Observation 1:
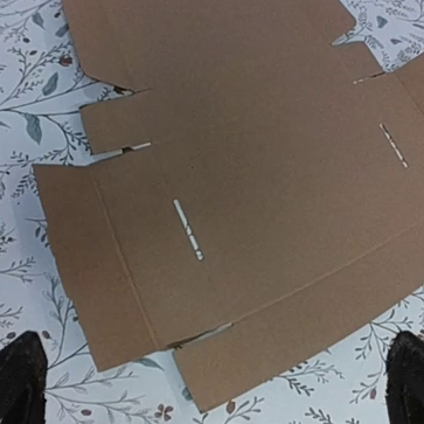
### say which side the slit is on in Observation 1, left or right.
Right

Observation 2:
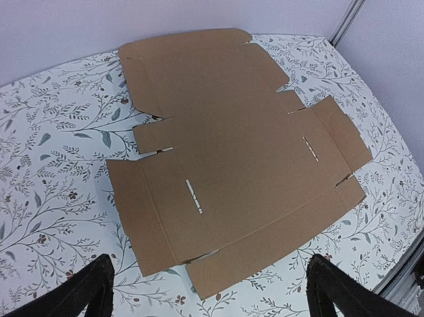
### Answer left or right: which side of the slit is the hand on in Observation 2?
Left

